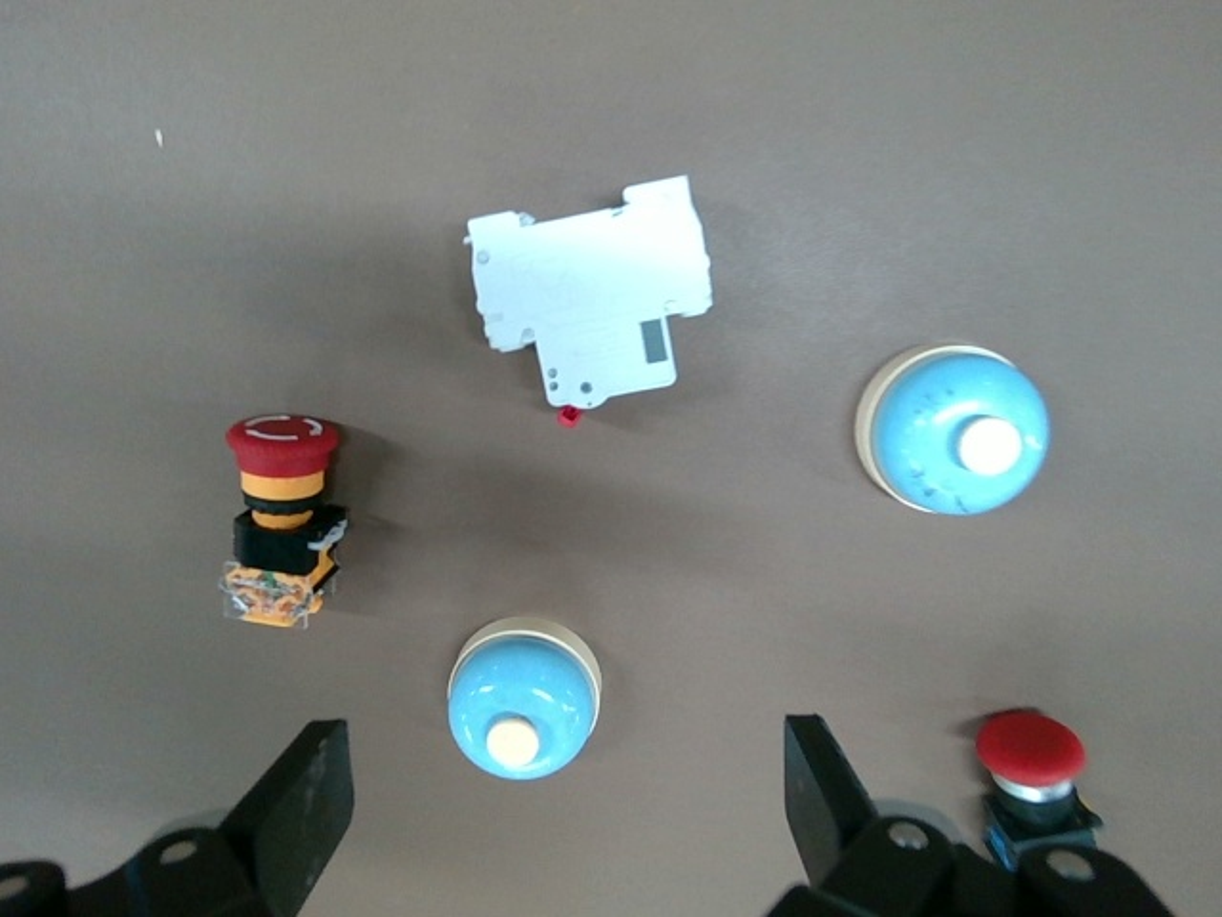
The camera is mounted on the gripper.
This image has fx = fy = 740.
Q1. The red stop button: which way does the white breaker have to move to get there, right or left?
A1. left

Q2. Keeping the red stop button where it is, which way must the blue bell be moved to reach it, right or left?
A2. left

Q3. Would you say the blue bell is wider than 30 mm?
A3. yes

